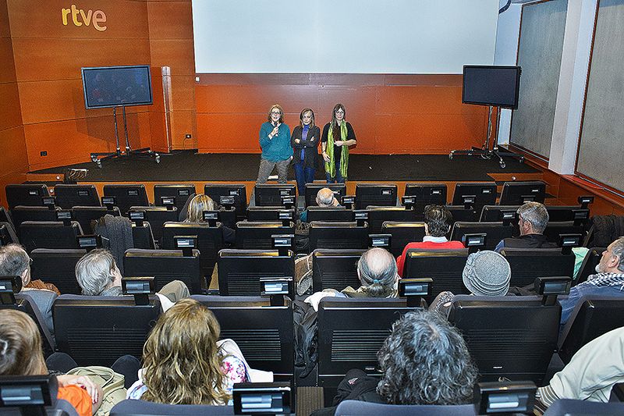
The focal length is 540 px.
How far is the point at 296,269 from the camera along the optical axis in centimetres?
388

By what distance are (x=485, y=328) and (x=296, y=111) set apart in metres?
8.00

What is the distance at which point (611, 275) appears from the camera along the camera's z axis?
277 cm

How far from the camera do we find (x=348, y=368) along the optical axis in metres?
2.60

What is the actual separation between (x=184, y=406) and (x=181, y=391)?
0.28 m

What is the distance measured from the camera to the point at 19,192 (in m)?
6.07

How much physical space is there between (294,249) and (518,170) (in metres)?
5.59

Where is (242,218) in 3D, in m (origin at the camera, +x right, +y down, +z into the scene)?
(-0.78, 0.11, 6.09)

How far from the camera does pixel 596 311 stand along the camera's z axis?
2.40 meters

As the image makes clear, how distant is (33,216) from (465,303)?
416 centimetres

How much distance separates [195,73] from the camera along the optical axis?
10.0 meters

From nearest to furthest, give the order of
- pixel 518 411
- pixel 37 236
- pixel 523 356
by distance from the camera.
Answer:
pixel 518 411, pixel 523 356, pixel 37 236

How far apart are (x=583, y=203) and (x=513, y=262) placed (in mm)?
1993

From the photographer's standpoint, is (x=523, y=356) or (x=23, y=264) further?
(x=23, y=264)

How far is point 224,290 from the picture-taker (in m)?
3.53

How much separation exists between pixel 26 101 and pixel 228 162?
11.0 ft

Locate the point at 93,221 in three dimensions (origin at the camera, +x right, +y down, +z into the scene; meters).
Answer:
(-1.85, 0.11, 4.55)

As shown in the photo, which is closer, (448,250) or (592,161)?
(448,250)

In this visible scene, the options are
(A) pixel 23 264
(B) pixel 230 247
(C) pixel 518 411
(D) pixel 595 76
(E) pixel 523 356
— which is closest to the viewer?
(C) pixel 518 411

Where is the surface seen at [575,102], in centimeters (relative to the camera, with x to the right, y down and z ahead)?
(360, -144, 736)

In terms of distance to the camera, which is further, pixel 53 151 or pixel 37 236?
pixel 53 151

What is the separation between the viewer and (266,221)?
191 inches

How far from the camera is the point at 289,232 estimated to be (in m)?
4.15
